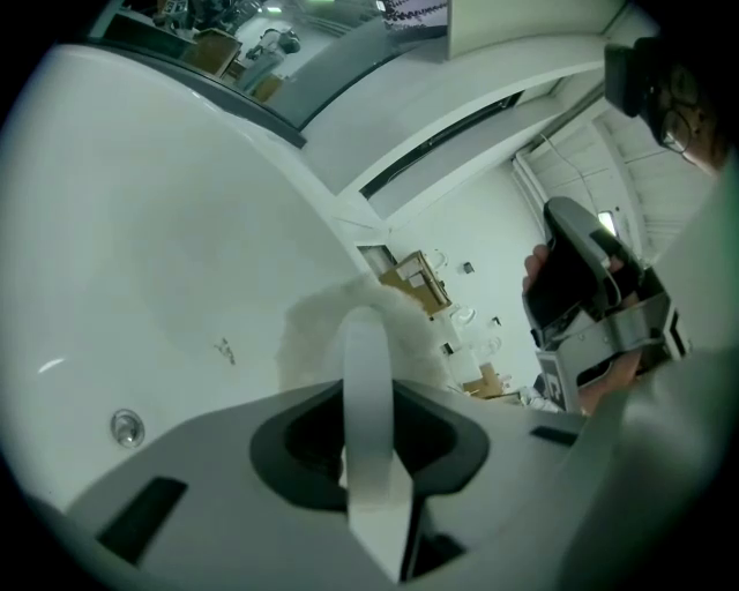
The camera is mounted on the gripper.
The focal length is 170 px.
<question>In this image, is pixel (x=407, y=182) over 2 feet away from the camera? Reply YES or NO.</question>
<answer>YES</answer>
<question>Please tell me the depth of pixel (x=352, y=139) as seen from the camera. Measure in feet. Tell me briefly.</question>
<answer>Around 1.6 feet.</answer>
<question>Give me the depth of pixel (x=452, y=335). Measure in feet. Tell me briefly.</question>
<answer>Around 7.8 feet.</answer>
<question>Pixel (x=480, y=314) and pixel (x=358, y=238): which one is nearer to the camera? Tell me briefly.</question>
<answer>pixel (x=358, y=238)</answer>
<question>Which is closer to where the photo was taken from, pixel (x=464, y=335) or pixel (x=437, y=306)? Tell me briefly.</question>
<answer>I'd say pixel (x=437, y=306).</answer>
